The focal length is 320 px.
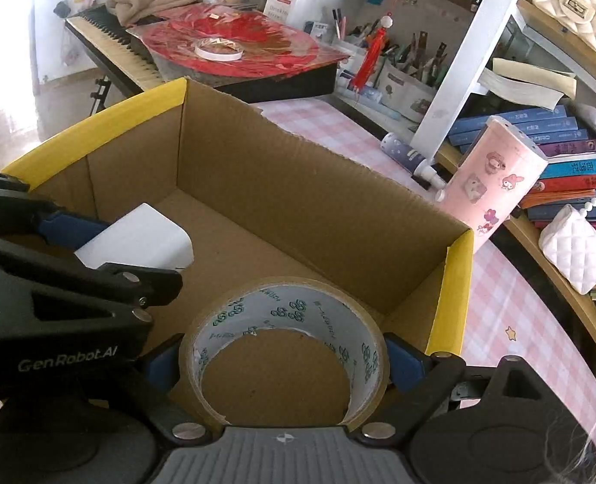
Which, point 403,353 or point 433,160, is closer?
point 403,353

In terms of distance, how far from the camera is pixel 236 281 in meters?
0.251

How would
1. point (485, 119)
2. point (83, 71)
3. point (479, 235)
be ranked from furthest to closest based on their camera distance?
point (83, 71) > point (485, 119) > point (479, 235)

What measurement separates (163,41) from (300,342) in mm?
511

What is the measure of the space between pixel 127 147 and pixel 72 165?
49mm

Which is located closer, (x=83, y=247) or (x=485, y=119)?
(x=83, y=247)

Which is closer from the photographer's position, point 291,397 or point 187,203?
point 291,397

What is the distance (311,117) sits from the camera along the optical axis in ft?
1.593

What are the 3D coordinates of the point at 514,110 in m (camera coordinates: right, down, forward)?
(0.349, -0.215, 0.400)

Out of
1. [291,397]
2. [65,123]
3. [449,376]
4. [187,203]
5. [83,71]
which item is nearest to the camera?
[449,376]

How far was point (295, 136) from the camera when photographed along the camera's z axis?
0.207 m

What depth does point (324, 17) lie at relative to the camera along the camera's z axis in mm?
627

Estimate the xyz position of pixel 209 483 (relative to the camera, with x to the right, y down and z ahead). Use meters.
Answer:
(-0.014, 0.038, 0.039)

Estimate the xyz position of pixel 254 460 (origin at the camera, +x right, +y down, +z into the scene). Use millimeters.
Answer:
(-7, 38, 46)

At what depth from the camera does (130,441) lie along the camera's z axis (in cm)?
4.6

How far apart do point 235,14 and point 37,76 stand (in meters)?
2.073

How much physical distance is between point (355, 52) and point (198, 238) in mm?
568

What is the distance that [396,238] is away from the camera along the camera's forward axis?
217 mm

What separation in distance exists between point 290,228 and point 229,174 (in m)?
0.066

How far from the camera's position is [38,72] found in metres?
1.490

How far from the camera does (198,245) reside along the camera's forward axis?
0.263 meters

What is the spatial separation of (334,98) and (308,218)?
43.0 centimetres

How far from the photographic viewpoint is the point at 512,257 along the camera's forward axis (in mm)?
417
